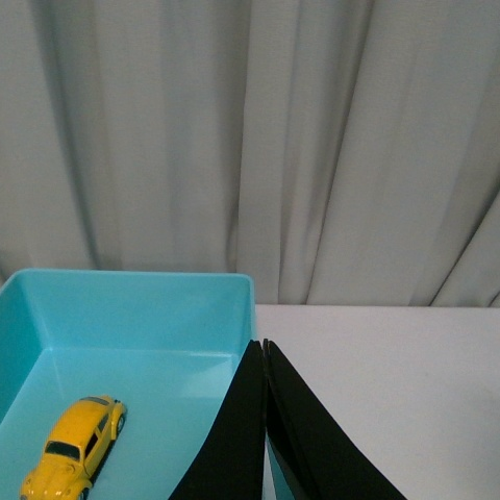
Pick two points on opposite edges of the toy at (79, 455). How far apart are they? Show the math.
Physical size ≈ 4.6 cm
Edges: (48, 438), (98, 465)
Size in the image = √((98 − 48)² + (465 − 438)²) = 57 px
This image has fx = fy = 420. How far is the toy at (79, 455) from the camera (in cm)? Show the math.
Distance from the camera = focal length × physical size / size in the image = 420 × 4.6 / 57 = 33.9 cm
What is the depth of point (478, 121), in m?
0.406
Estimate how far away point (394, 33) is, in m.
0.349
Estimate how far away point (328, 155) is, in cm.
43.5
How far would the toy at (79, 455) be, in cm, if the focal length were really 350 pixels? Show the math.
Distance from the camera = focal length × physical size / size in the image = 350 × 4.6 / 57 = 28.2 cm
